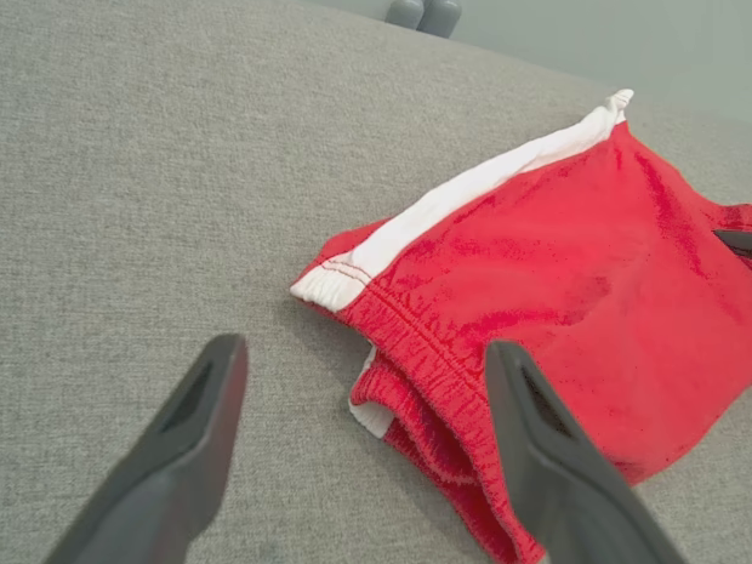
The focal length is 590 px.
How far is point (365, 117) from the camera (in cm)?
29.8
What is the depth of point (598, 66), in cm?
77.2
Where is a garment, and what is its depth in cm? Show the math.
Position in the image: (560, 256)
Edge pixels: (461, 175), (672, 462)
Apparent span = √((672 − 461)² + (462 − 175)²) = 356 px
True span ≈ 14.8 cm
Depth = focal length × true span ÷ apparent span = 590 × 14.8 ÷ 356 = 24.5 cm
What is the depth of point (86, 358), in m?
0.188
